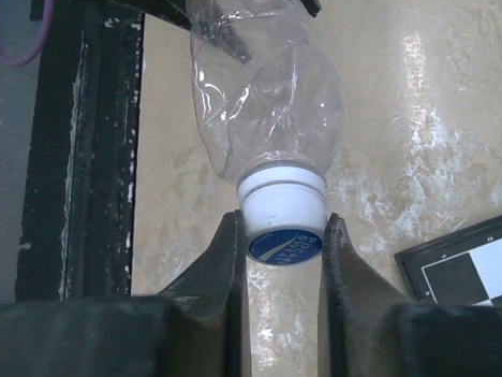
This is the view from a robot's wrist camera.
Relative to the jaws, the side-to-side position of the bottle near column 267, row 95 is 0.7 centimeters to the left.
From the fingertips, the distance to the cap near column 281, row 199 comes to 1.7 centimeters.
Only counting the approach direction, the bottle near column 267, row 95 is forward of the fingertip plane by 3.9 centimeters.
